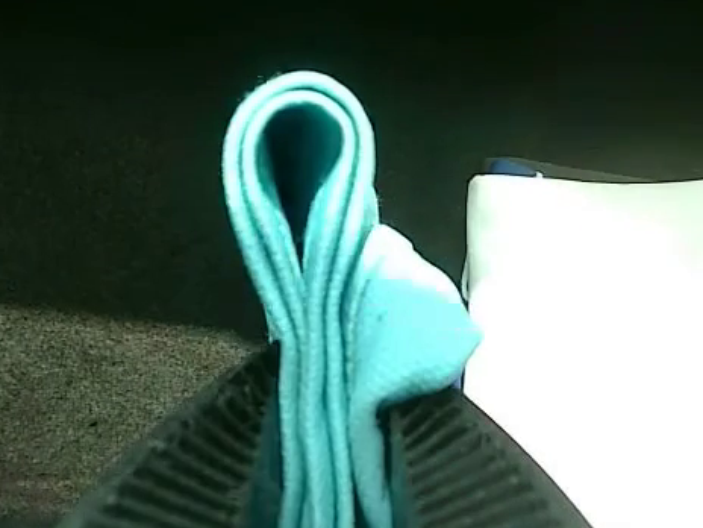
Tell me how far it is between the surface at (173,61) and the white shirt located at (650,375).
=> 24.8 centimetres
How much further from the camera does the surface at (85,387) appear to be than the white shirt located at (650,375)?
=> 5.3 centimetres
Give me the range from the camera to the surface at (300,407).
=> 11.8 centimetres
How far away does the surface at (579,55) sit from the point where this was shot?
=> 33.3 centimetres
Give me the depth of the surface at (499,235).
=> 26.1 centimetres
